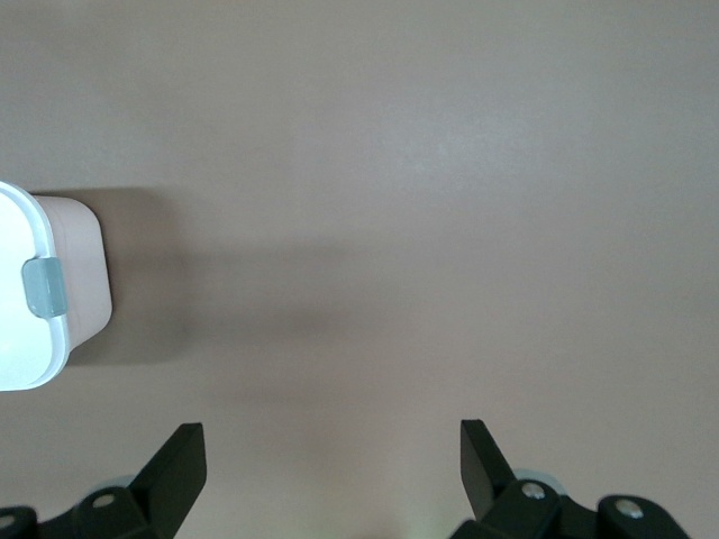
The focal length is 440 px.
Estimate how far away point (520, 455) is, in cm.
64.5
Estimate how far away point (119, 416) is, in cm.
66.0
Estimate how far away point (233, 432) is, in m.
0.657
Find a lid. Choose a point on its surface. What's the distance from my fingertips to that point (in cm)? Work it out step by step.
Where the fingertips would meet: pixel (333, 429), depth ≈ 16.4 cm
Lid: pixel (34, 302), depth ≈ 46.6 cm
Ahead = object depth − fingertip depth = 46.6 − 16.4 = 30.2 cm
Right of the fingertips ≈ -34.4 cm
Down from the fingertips ≈ -2.6 cm
Total distance = √(ahead² + right² + down²) = √(30.2² + (-34.4)² + (-2.6)²) = 45.8 cm
